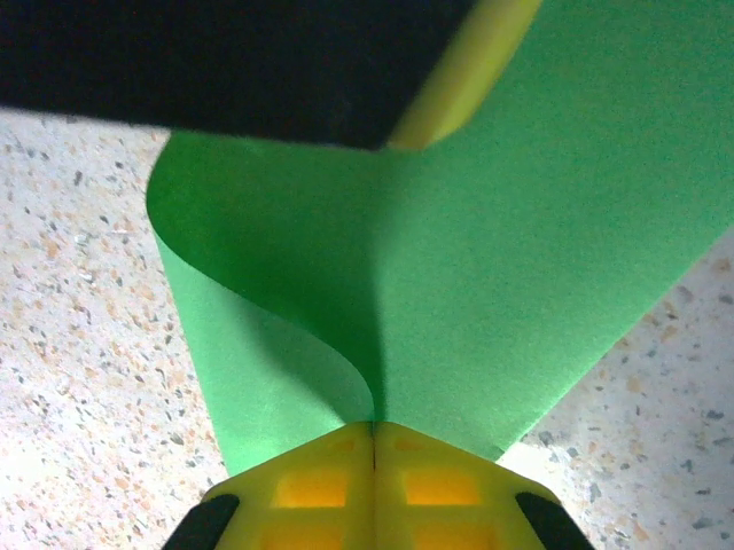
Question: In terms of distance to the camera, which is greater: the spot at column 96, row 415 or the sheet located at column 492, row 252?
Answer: the spot at column 96, row 415

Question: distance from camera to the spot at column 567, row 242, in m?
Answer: 0.083 meters

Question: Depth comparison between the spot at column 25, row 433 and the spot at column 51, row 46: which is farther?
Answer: the spot at column 25, row 433

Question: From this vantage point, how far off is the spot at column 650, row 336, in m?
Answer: 0.082 meters

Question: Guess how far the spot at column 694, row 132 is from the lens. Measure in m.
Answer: 0.073 meters

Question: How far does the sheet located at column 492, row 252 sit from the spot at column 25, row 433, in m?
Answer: 0.167 meters

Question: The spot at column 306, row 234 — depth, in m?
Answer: 0.098 meters

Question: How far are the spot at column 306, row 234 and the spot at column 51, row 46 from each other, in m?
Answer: 0.069 meters

